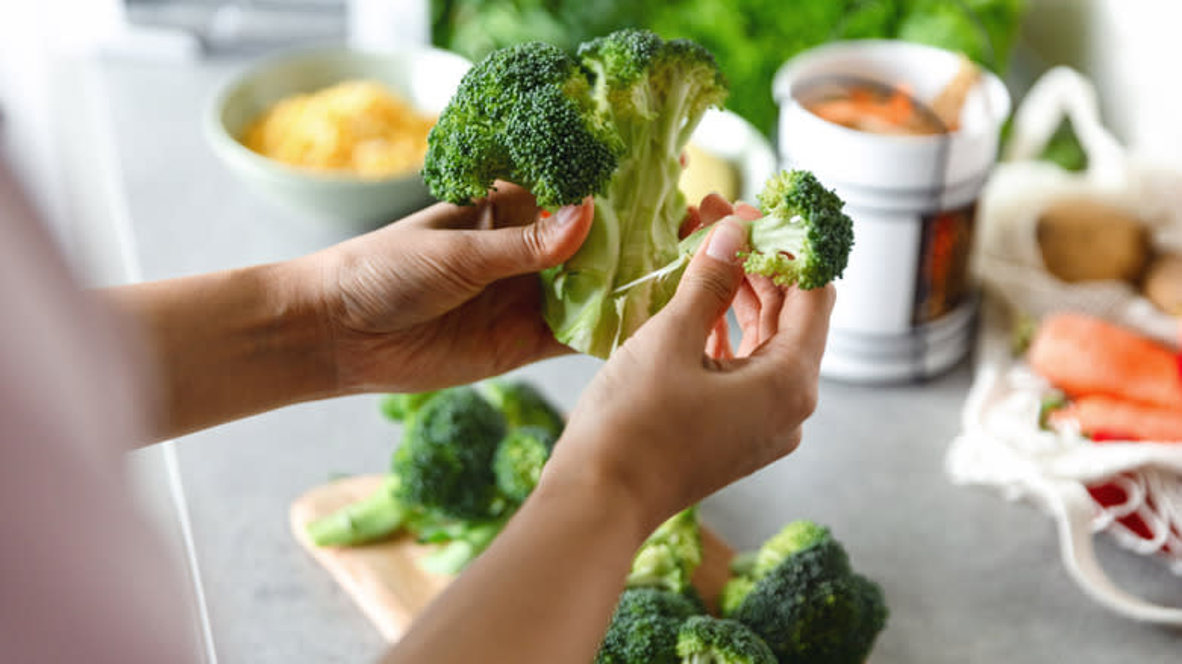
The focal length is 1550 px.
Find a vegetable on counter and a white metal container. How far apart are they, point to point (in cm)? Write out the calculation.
Vegetable on counter: at (453, 472), depth ~ 77.1 cm
White metal container: at (897, 206), depth ~ 84.2 cm
Difference across the image ~ 27.3 cm
Depth difference = 84.2 - 77.1 = 7.1 cm
Straight-line distance = sqrt(difference across the image**2 + depth difference**2) = sqrt(27.3**2 + 7.1**2) = 28.2 cm
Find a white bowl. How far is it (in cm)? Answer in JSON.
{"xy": [317, 75], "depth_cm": 109.5}
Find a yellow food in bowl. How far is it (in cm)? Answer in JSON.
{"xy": [344, 131], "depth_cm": 99.8}
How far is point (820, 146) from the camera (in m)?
0.85
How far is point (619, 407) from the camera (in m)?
0.59
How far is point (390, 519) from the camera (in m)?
0.79
